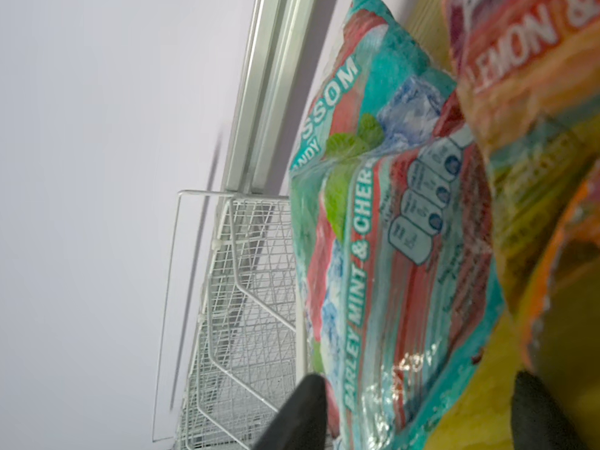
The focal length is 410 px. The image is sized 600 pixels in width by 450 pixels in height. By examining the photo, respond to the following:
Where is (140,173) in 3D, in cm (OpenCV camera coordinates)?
(-11.4, -4.0, 35.6)

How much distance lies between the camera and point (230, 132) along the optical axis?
0.996ft

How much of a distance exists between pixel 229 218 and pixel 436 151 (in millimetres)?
262

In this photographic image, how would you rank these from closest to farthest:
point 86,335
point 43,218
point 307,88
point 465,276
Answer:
point 465,276 < point 307,88 < point 43,218 < point 86,335

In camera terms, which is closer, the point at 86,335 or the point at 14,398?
the point at 86,335

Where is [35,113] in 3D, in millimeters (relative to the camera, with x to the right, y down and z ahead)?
(-158, -69, 306)

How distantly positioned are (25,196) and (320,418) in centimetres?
33.7

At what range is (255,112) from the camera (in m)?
0.290

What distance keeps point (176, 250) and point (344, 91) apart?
1.052ft

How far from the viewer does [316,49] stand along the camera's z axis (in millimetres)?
261

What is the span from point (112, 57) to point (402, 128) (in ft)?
0.708

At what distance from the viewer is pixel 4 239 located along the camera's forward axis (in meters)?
0.403

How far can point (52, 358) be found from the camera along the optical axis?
587 mm

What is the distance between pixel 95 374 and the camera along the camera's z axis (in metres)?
0.644

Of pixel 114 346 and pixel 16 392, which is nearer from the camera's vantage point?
pixel 114 346

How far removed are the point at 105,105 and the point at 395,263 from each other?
0.258m

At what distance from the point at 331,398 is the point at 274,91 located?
0.634ft

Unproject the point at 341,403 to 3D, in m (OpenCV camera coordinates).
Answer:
(0.014, 0.049, 0.131)

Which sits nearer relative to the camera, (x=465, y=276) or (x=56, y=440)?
(x=465, y=276)

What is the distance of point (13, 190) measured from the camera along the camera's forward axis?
359 millimetres

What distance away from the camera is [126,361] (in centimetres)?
62.2

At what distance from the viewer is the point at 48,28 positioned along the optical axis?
26.0 centimetres

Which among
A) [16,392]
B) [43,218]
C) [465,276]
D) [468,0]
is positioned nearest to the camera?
[468,0]
